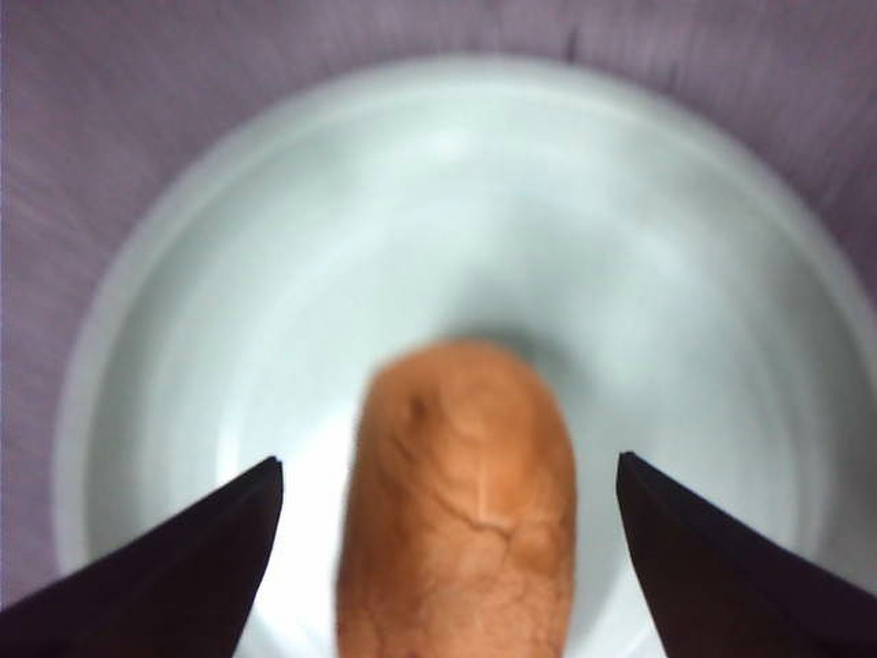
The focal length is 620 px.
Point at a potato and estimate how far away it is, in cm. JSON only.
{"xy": [459, 509], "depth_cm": 11.7}
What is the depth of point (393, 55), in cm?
17.7
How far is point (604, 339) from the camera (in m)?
0.164
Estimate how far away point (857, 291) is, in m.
0.164
